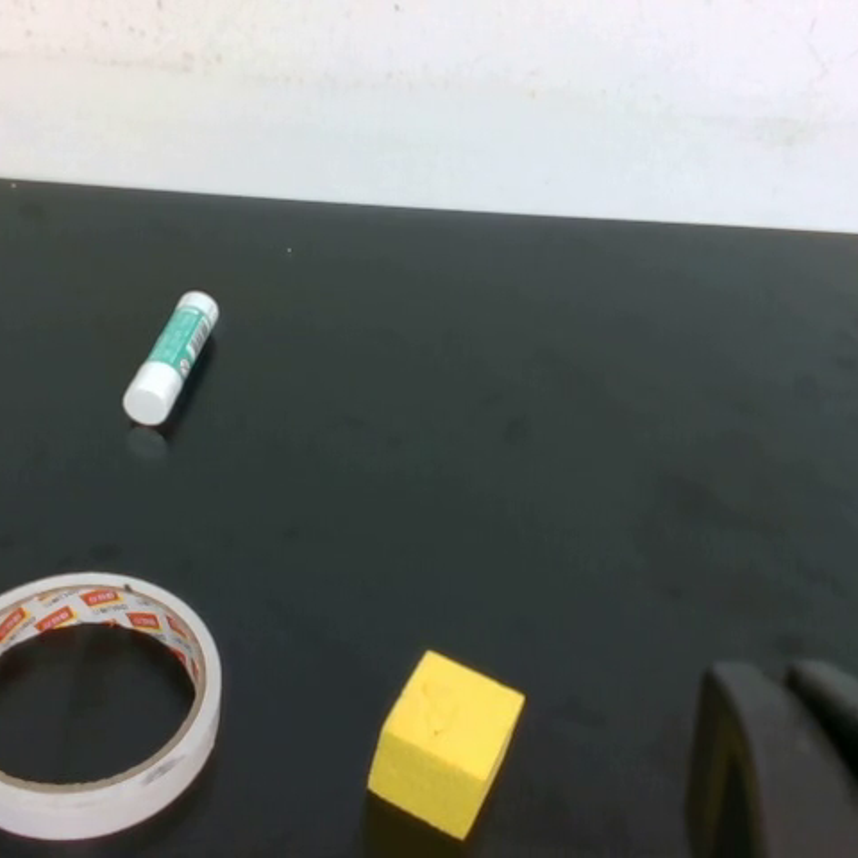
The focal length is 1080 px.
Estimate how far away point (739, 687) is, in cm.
10.5
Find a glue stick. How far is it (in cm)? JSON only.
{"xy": [152, 394], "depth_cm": 47.8}
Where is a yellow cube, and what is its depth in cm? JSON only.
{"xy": [449, 724], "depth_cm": 33.1}
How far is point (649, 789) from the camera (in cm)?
37.2
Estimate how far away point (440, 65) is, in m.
0.630
